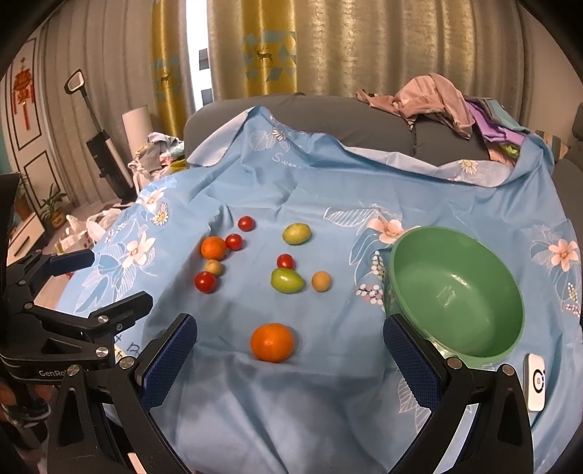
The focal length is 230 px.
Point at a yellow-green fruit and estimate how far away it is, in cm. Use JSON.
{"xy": [297, 233], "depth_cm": 35.5}
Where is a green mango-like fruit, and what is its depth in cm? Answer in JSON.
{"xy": [286, 280], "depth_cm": 28.8}
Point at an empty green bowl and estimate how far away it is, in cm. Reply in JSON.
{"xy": [473, 339], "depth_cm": 21.1}
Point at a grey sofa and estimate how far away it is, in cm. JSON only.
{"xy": [328, 113], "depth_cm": 56.0}
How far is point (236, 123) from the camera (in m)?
0.58
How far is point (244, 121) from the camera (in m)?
0.58
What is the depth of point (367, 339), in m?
0.21
